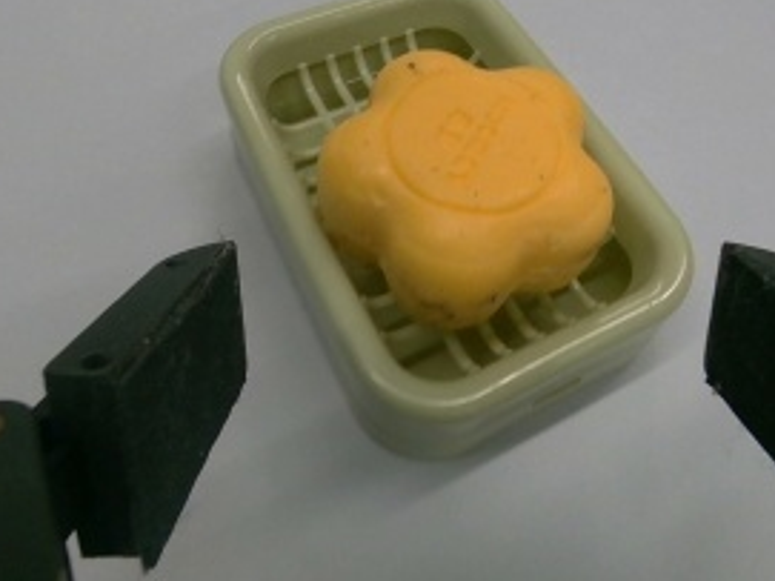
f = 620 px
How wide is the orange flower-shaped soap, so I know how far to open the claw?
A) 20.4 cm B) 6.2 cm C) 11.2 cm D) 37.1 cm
B
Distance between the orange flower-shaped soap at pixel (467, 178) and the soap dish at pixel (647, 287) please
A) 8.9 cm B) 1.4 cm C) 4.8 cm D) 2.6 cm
C
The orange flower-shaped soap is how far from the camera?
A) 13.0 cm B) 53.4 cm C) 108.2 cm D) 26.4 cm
A
